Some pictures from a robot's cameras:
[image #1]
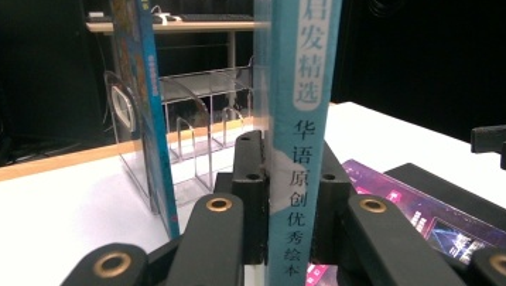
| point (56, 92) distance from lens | 147.9 cm |
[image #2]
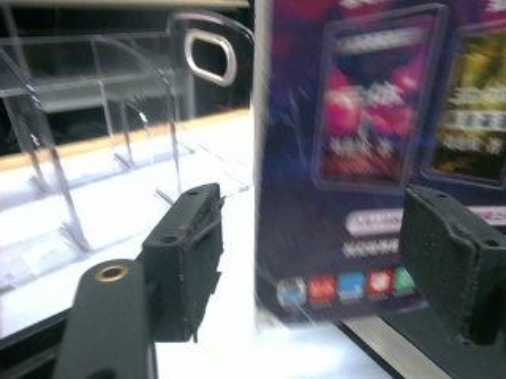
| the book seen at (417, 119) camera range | 16.8 cm |
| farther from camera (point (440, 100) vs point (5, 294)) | point (5, 294) |
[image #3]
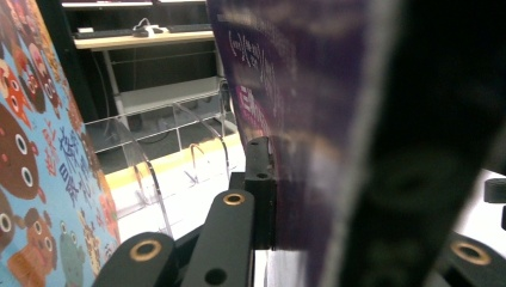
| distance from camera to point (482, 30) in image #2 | 15.1 cm |
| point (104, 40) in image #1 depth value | 155.0 cm |
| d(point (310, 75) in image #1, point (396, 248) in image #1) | 3.9 cm |
